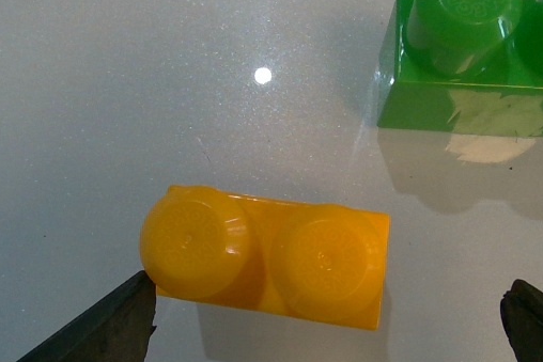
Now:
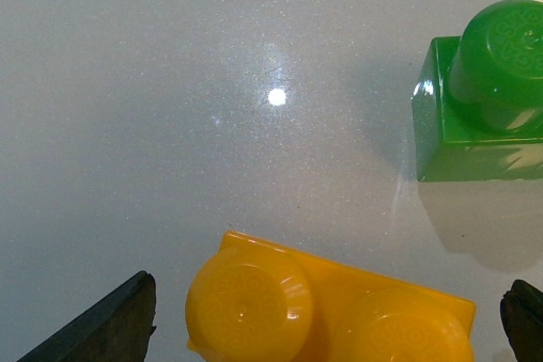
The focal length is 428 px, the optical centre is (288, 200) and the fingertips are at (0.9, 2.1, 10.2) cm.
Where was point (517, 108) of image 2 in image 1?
[460, 51]
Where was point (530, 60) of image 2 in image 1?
[470, 8]
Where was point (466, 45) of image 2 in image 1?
out of view
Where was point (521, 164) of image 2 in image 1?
[463, 112]
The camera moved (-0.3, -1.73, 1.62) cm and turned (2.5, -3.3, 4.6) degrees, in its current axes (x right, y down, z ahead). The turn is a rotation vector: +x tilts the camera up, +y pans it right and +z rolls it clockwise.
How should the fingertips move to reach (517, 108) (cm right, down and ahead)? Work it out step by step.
In image 1: (460, 51)
Lens distortion: small
Without the rotation = (460, 51) rotated by (-2.5, 3.3, -4.6) degrees = (474, 54)
Parallax in y = 54 − 108 = -54 px
Pixels from centre = 54 − 200 = -146 px
Depth = (focal length × move down − pixels from centre × move ahead) / parallax = (428 × (-1.73) − (-146) × 1.62) / (-54) = (-740.44 − (-236.52)) / (-54) = -503.92 / (-54) = 9.3 cm
Right of the camera = (x − centre x) × depth / focal length = (517 − 288) × 9.3 / 428 = 5.0 cm
Down from the camera = (y − centre y) × depth / focal length = (108 − 200) × 9.3 / 428 = -2.0 cm
From the fingertips = (right, down, depth) − fingertips = (5.0, -2.0, 9.3) − (0.9, 2.1, 10.2) = (4.1, -4.1, -0.9) cm
Between the fingers? no
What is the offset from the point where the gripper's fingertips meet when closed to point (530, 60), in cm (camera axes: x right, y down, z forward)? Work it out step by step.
In image 1: (470, 8)
Lens distortion: small
Without the rotation = (470, 8) rotated by (-2.5, 3.3, -4.6) degrees = (480, 11)
Parallax in x = 480 − 530 = -50 px
Pixels from centre = 480 − 288 = 192 px
Depth = (focal length × move right − pixels from centre × move ahead) / parallax = (428 × (-0.3) − 192 × 1.62) / (-50) = (-128.4 − 311.04) / (-50) = -439.44 / (-50) = 8.8 cm
Right of the camera = (x − centre x) × depth / focal length = (530 − 288) × 8.8 / 428 = 5.0 cm
Down from the camera = (y − centre y) × depth / focal length = (60 − 200) × 8.8 / 428 = -2.9 cm
From the fingertips = (right, down, depth) − fingertips = (5.0, -2.9, 8.8) − (0.9, 2.1, 10.2) = (4.1, -5.0, -1.4) cm
Between the fingers? no
